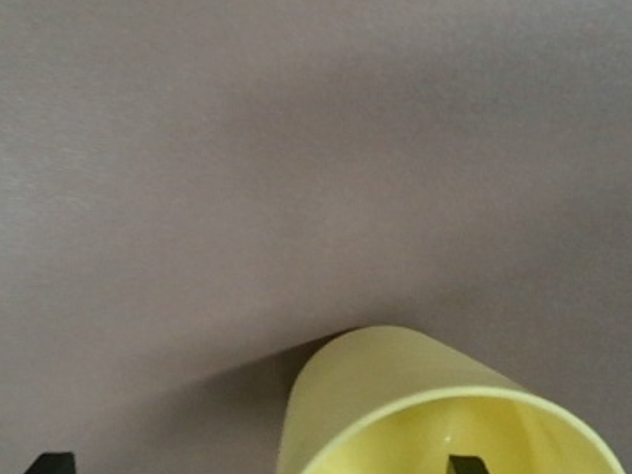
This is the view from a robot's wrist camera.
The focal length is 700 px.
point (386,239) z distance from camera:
8.3 inches.
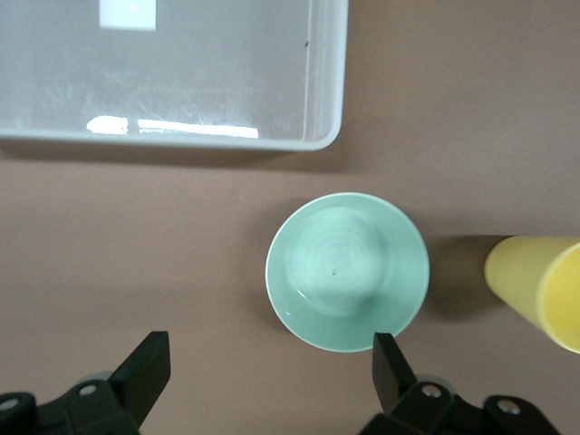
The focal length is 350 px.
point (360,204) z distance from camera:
10.9 inches.
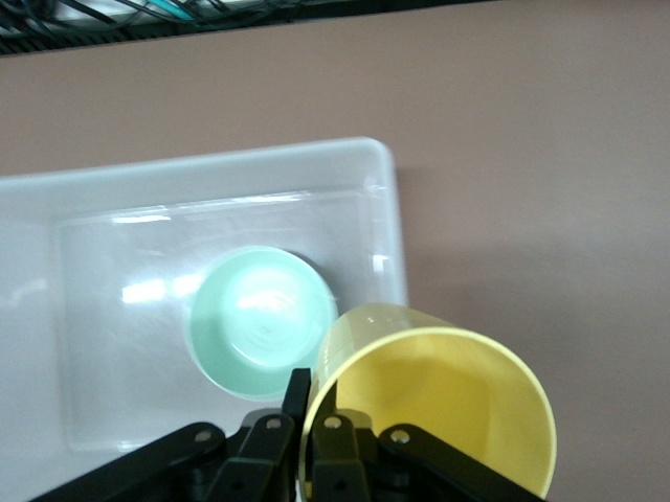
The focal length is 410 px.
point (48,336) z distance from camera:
14.3 inches.
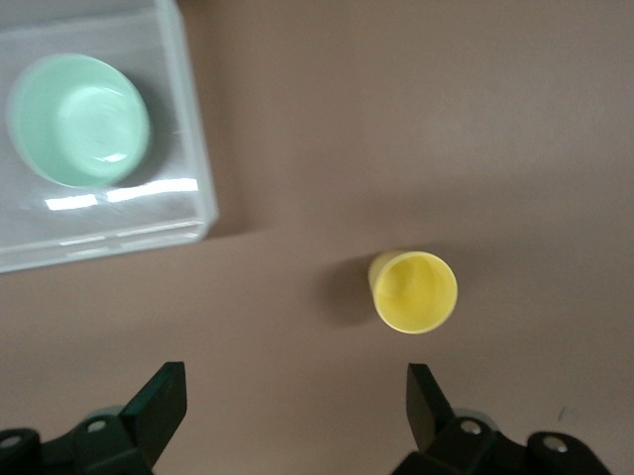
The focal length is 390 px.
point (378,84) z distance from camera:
16.0 inches.
